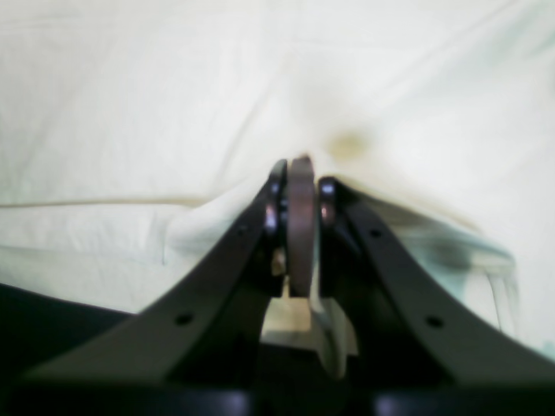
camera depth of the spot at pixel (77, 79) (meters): 0.30
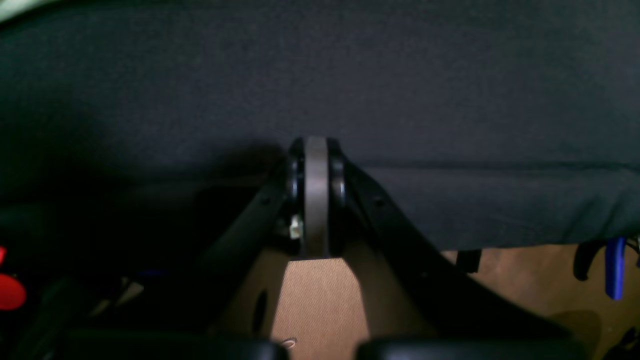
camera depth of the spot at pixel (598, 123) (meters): 0.20
